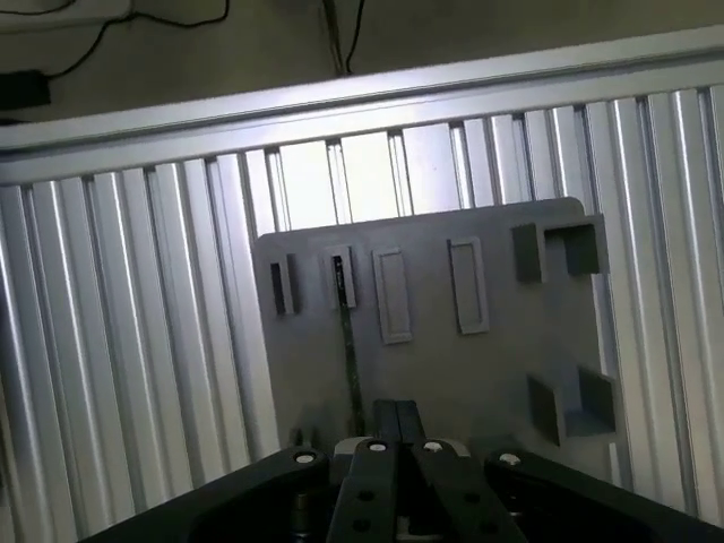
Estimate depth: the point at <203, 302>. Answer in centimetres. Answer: I'd say 28.5 cm.
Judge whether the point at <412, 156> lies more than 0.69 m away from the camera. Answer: no
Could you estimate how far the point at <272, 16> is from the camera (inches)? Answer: 44.1 in, roughly.
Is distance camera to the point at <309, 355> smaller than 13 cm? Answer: no
